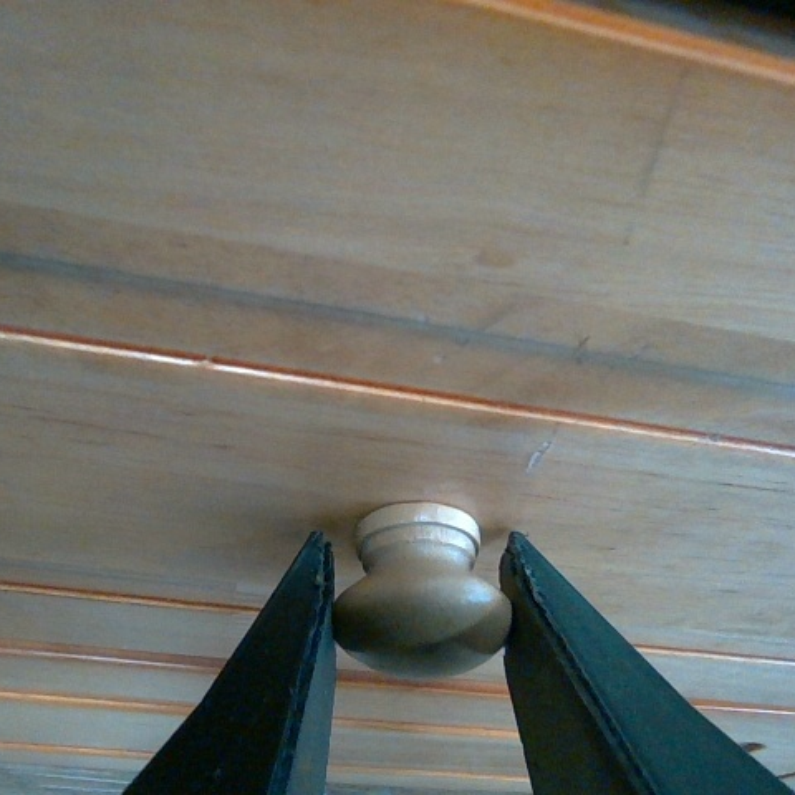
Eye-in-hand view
How much is the width of the knob (inches)?
0.8

What depth would a depth sensor at the camera report for the knob (inches)?
3.3

